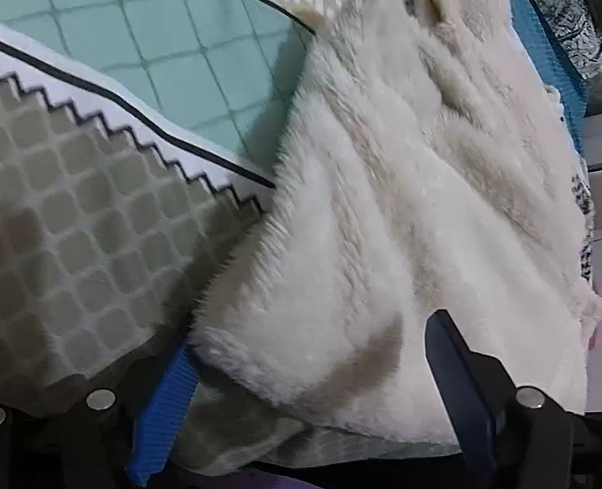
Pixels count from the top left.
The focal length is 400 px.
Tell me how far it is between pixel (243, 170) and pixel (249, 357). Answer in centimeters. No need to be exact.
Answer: 7 centimeters
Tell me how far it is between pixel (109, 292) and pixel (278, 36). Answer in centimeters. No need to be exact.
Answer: 13 centimeters
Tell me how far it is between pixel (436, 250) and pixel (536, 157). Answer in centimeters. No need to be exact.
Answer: 17 centimeters
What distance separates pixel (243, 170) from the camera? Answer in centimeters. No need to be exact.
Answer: 14 centimeters
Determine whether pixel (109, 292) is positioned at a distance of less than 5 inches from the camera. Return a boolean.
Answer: true
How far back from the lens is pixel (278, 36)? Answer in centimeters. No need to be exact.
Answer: 16 centimeters
